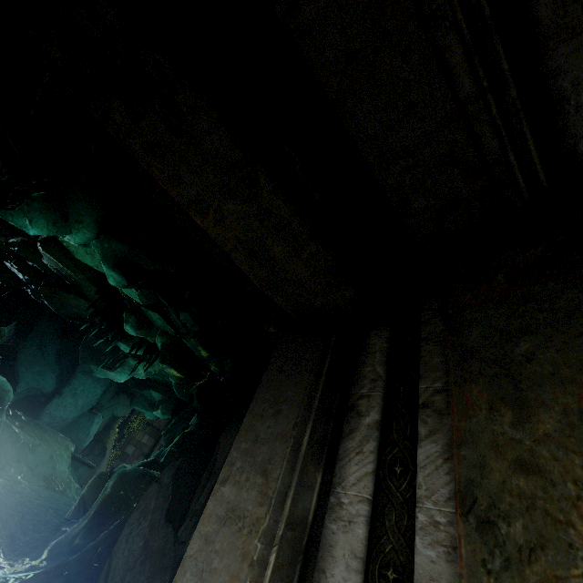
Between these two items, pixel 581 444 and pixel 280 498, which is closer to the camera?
pixel 581 444

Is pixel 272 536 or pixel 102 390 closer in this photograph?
pixel 272 536

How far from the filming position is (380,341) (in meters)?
1.79

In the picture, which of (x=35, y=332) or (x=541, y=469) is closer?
(x=541, y=469)

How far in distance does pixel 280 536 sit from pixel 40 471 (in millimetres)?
22304

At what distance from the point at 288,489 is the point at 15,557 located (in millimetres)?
12176

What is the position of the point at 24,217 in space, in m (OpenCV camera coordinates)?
(-7.78, -2.16, 8.48)

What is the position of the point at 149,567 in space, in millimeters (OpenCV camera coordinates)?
(-1855, 3621, 3818)

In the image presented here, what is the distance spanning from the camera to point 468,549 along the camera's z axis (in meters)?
0.74

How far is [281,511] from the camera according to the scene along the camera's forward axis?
4.38 feet

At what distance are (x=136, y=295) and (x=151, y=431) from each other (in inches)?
1027

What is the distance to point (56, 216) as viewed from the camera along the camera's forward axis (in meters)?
9.05

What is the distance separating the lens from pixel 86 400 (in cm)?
2245

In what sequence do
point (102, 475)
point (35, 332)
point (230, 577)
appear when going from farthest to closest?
point (35, 332)
point (102, 475)
point (230, 577)

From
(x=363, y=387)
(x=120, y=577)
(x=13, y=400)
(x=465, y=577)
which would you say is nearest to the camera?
(x=465, y=577)

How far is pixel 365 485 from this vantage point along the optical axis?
1.24 meters

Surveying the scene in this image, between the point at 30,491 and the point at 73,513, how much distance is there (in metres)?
3.33

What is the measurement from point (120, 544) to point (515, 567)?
240 inches

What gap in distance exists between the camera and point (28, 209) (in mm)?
8305

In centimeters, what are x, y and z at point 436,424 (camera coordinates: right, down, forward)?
(62, 56, 123)

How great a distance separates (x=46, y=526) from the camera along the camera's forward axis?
10.2m

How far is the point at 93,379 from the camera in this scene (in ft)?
74.4

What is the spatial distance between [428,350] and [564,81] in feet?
4.23
